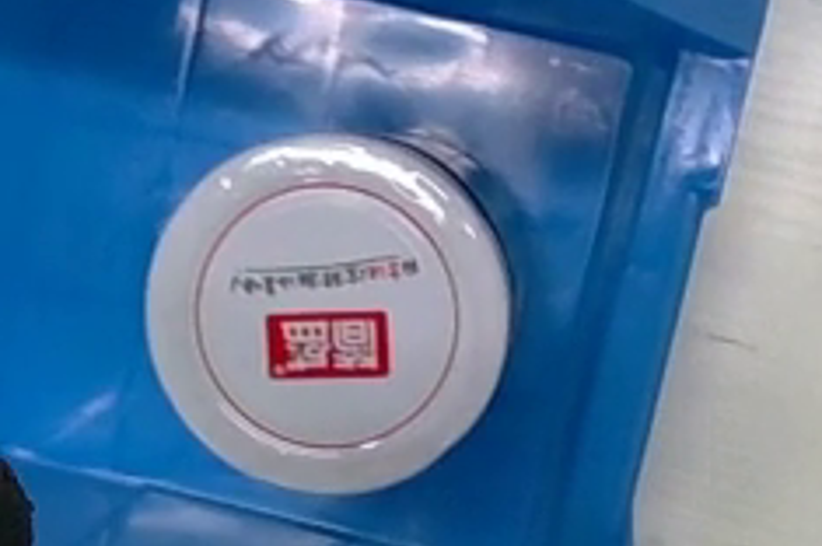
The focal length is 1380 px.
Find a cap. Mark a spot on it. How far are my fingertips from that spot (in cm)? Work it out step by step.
Where the fingertips would meet: pixel (429, 502), depth ≈ 14.9 cm
Cap: pixel (327, 302), depth ≈ 22.9 cm
Ahead = object depth - fingertip depth = 22.9 - 14.9 = 8.0 cm
Right of the fingertips ≈ -2.0 cm
Down from the fingertips ≈ -2.4 cm
Straight-line distance = √(ahead² + right² + down²) = √(8.0² + (-2.0)² + (-2.4)²) = 8.6 cm
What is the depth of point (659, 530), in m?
0.331
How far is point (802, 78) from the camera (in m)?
0.313
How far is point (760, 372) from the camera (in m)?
0.323
